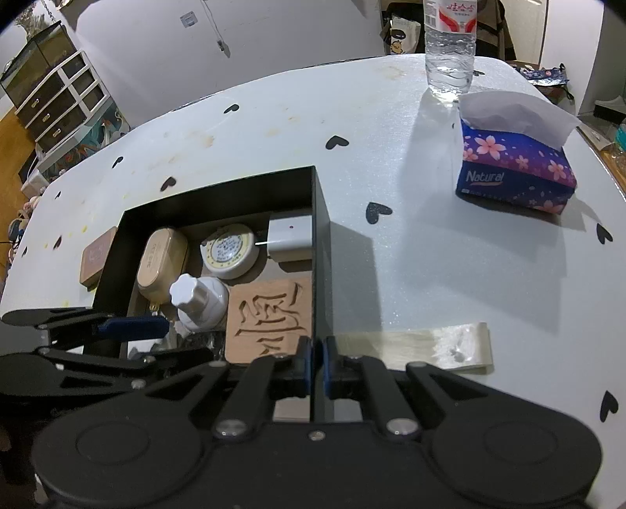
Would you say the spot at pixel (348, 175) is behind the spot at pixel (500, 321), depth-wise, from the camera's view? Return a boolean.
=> true
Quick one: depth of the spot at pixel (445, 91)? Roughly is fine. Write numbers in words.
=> thirty-two centimetres
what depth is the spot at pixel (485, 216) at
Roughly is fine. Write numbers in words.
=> twenty-four centimetres
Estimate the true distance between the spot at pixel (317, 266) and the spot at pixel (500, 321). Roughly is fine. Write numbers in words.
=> fifteen centimetres
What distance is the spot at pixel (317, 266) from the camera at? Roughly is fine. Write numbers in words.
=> sixteen centimetres
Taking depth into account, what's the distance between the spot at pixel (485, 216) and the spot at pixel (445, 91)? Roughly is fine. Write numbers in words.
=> twenty-one centimetres
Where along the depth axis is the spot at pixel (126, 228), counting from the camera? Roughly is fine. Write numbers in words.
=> twenty-four centimetres
